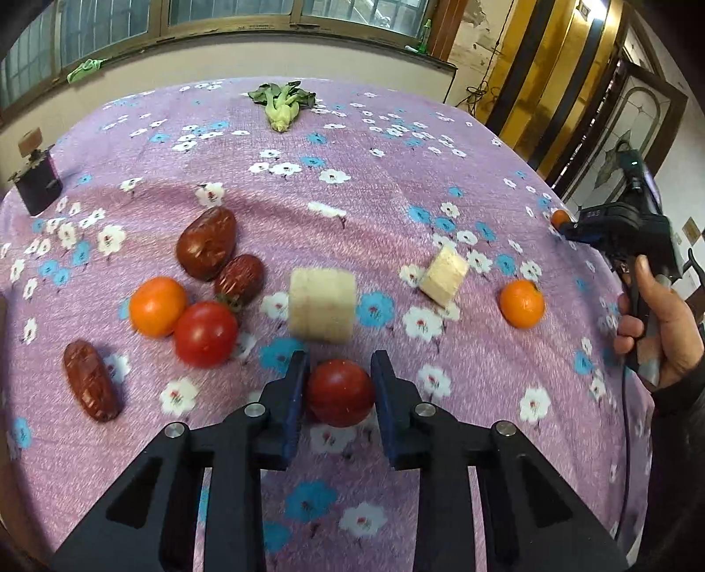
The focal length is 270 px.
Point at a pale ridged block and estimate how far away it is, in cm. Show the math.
Position in the image: (323, 304)
Edges: (319, 341), (325, 268)
Apparent span = √((325 − 319)² + (341 − 268)²) = 73 px
True span ≈ 3.4 cm
Depth = focal length × true span / apparent span = 270 × 3.4 / 73 = 12.6 cm
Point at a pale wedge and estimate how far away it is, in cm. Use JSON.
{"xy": [443, 275], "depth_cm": 14.6}
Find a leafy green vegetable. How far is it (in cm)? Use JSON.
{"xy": [281, 105], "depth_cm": 27.0}
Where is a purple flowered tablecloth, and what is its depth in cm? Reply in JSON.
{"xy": [397, 185], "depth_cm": 23.5}
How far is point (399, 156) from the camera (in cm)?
27.8
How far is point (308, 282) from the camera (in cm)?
11.9
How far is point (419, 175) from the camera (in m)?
0.260
